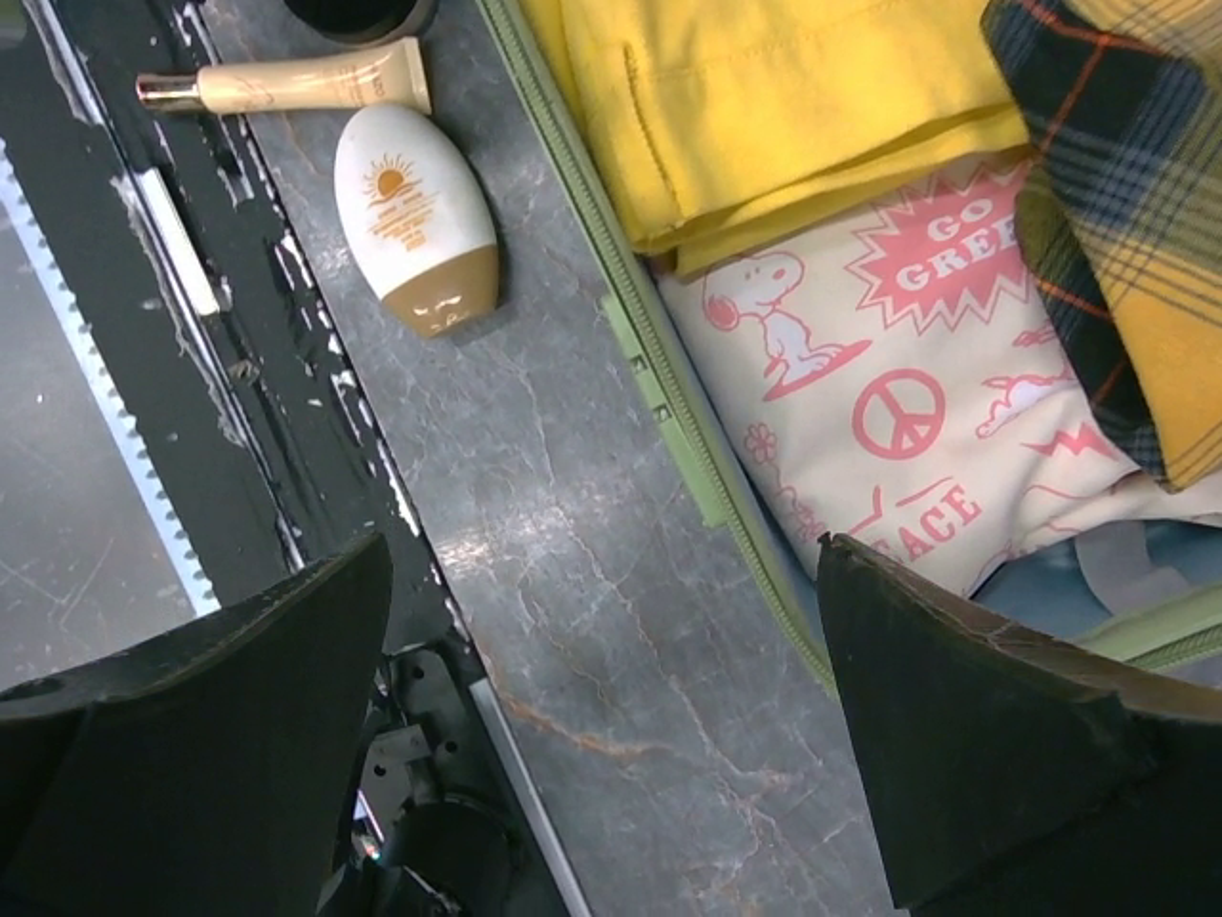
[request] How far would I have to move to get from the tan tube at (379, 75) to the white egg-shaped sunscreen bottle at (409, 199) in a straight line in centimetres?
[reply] 5.6 cm
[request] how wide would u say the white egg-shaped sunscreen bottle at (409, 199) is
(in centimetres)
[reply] 6.2 cm
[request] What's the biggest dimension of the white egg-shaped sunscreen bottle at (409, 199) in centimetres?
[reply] 9.8 cm
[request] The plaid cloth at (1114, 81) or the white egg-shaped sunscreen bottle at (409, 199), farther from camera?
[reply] the white egg-shaped sunscreen bottle
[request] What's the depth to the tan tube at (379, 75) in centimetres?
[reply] 30.9 cm
